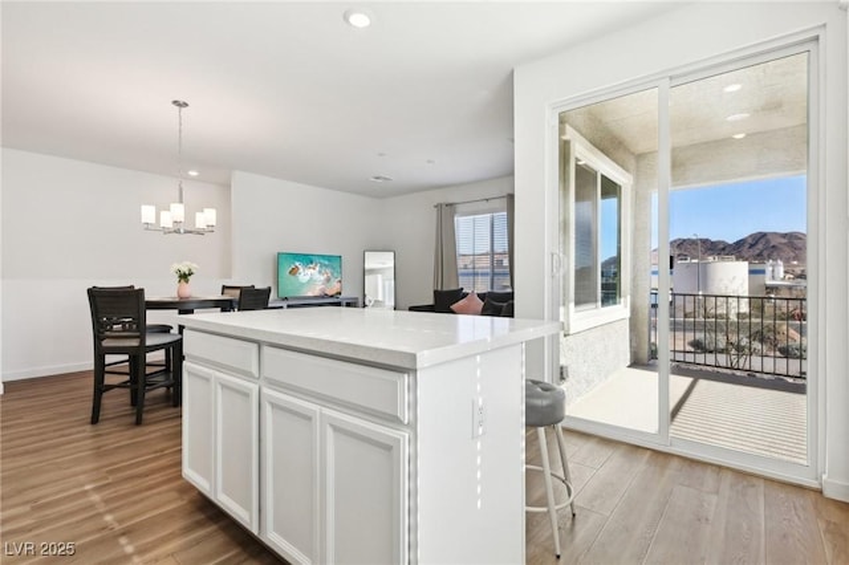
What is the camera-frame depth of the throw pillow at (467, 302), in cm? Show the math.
Edges: (451, 305), (483, 305)
Real size parallel to the image plane ~ 37.6 cm
Apparent size = 483 - 451 = 32 px
Focal length ~ 410 px
Distance = focal length * real size / apparent size = 410 * 37.6 / 32 = 481.8 cm
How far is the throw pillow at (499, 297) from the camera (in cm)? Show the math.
Edges: (485, 298), (513, 297)
Real size parallel to the image plane ~ 34.7 cm
Apparent size = sqrt((513 - 485)**2 + (298 - 297)**2) = 28 px
Distance = focal length * real size / apparent size = 410 * 34.7 / 28 = 508.1 cm
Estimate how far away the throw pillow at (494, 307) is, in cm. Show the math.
Edges: (482, 304), (504, 308)
Real size parallel to the image plane ~ 22.8 cm
Apparent size = sqrt((504 - 482)**2 + (308 - 304)**2) = 22 px
Distance = focal length * real size / apparent size = 410 * 22.8 / 22 = 424.9 cm
